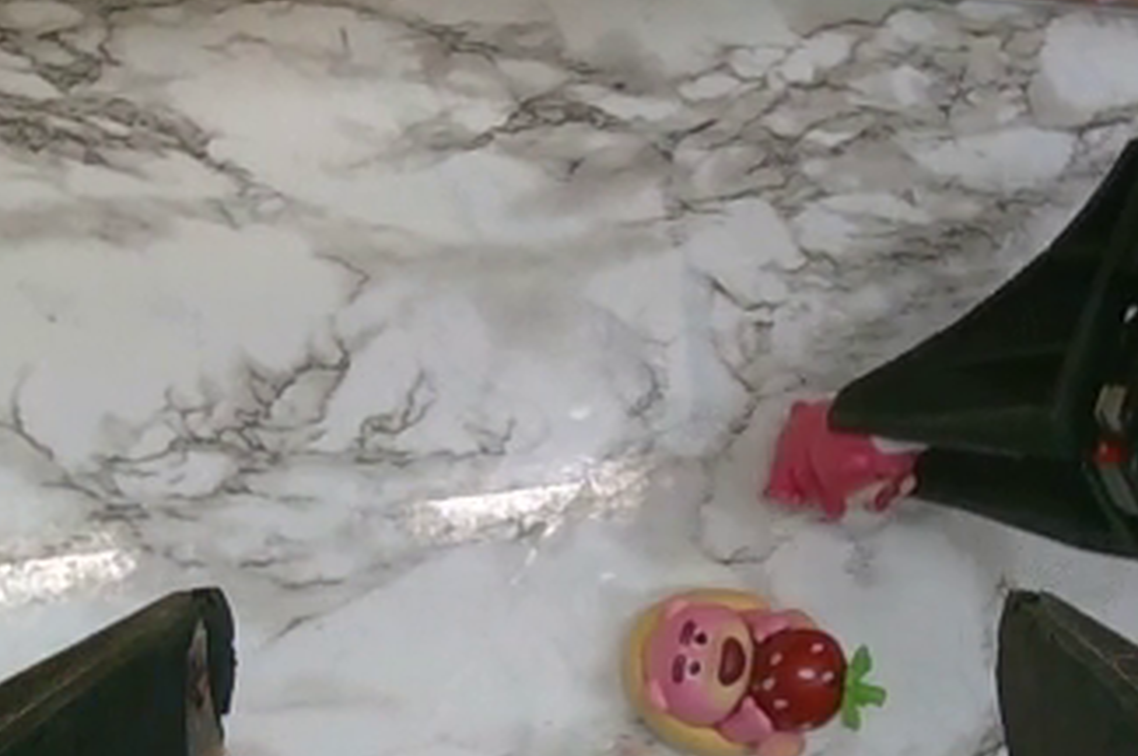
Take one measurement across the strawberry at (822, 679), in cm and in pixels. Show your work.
True size: about 3.5 cm
Endpoints: (751, 679), (866, 679)
Size in pixels = 866 - 751 = 115 px
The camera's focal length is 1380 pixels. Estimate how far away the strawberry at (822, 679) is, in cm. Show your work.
Depth = focal length * true size / size in pixels = 1380 * 3.5 / 115 = 42.0 cm
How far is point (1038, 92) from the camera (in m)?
0.552
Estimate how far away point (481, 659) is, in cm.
42.1
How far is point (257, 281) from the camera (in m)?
0.419
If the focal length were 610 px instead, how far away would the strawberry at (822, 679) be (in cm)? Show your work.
Depth = focal length * true size / size in pixels = 610 * 3.5 / 115 = 18.6 cm
